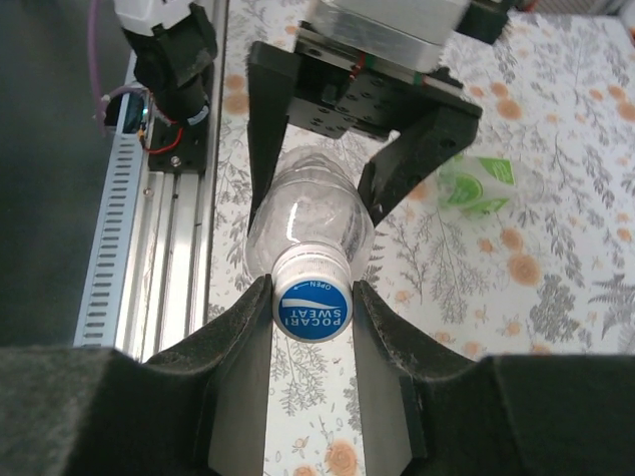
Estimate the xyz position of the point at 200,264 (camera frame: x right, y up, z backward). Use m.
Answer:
(-0.133, -0.030, -0.450)

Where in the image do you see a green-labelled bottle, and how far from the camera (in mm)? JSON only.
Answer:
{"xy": [476, 183], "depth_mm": 461}

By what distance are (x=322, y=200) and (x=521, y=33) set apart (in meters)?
0.694

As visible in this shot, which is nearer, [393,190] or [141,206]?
[393,190]

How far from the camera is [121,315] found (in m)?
0.419

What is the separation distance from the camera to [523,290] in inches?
18.60

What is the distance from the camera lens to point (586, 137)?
0.586 meters

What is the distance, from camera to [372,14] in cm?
11.5

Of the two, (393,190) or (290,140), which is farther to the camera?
(290,140)

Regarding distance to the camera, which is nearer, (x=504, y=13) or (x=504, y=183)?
(x=504, y=13)

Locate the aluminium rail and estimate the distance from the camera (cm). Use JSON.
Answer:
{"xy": [158, 248], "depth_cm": 45.4}

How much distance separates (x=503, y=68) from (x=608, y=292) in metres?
0.378

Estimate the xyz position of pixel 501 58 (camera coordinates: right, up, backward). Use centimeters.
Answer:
(30.3, 29.6, -64.2)

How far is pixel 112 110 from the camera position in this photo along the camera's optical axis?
530mm

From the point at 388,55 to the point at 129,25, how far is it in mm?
366

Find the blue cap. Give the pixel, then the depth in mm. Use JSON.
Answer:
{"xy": [313, 304], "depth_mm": 115}

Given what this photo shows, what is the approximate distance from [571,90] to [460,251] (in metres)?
0.371

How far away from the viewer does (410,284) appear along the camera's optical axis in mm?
462

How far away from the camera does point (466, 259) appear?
48.2cm

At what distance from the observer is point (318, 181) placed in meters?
0.189
